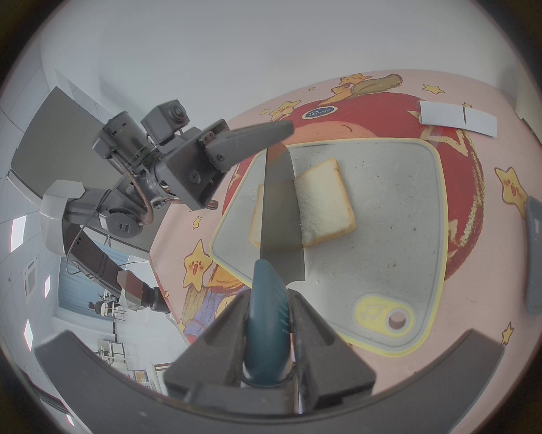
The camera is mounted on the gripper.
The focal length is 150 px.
Operator: Tell me: the point at (187, 175) or the point at (329, 94), which is nearer the camera?
1: the point at (329, 94) 2: the point at (187, 175)
Robot: 2
Operator: Any idea how far the cutting board located at (395, 226) is from the point at (346, 109)?
1: 0.133 m 2: 0.201 m
Robot: 2
Operator: For my depth test, please say which of the point at (200, 99) and the point at (272, 201) is the farther object.
1: the point at (200, 99) 2: the point at (272, 201)
Robot: 1
Operator: Which is further into the scene, the point at (329, 312) or the point at (346, 109)?
1: the point at (346, 109) 2: the point at (329, 312)
Robot: 1
Operator: Is the cutting board located at (395, 226) more in the foreground than the point at (287, 189)?
1: Yes 2: No
Robot: 1
Operator: What is the Euclidean distance between the point at (329, 94) and the point at (200, 99)?
1: 0.499 m 2: 0.846 m
Robot: 1
